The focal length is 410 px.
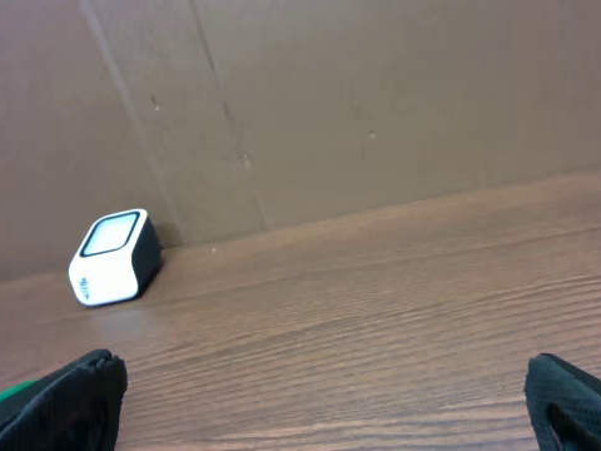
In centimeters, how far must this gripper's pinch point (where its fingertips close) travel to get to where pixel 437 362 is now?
26.7

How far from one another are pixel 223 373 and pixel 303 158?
0.339 meters

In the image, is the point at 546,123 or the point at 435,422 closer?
the point at 435,422

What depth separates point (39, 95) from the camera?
617mm

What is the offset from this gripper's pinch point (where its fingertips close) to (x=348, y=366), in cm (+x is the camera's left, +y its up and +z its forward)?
(-3.5, -8.8, 25.6)

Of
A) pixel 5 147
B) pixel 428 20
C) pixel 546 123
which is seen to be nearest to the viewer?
pixel 428 20

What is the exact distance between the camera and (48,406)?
0.072 metres

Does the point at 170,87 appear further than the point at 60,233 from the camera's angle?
No

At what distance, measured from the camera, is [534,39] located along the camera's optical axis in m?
0.508

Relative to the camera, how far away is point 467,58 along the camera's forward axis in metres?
0.527

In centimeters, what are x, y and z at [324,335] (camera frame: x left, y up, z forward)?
(-2.5, -10.7, 39.7)

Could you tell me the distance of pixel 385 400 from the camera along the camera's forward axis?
309 mm

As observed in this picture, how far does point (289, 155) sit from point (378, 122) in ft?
0.461

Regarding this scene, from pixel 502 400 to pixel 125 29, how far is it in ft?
2.006

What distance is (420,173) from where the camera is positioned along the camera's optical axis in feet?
1.983

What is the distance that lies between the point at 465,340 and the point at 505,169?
1.149ft

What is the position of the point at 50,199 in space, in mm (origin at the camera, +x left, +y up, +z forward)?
(407, 42, 694)

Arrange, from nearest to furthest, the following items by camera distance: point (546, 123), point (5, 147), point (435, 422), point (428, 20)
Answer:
point (435, 422) → point (428, 20) → point (546, 123) → point (5, 147)

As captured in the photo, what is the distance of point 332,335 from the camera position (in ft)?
1.293

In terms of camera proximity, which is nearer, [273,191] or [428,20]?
[428,20]

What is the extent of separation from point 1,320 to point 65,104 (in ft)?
1.077

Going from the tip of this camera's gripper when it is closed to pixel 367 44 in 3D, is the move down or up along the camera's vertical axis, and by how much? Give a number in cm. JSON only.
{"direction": "up", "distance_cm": 27.7}

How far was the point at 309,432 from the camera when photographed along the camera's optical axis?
302 mm

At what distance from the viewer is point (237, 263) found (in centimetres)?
58.8

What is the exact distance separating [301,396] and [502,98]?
474 millimetres

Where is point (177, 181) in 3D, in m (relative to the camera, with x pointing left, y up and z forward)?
(0.191, 0.070, 0.653)

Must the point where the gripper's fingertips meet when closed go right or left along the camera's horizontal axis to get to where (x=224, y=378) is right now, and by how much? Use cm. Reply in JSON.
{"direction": "left", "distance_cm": 7.6}
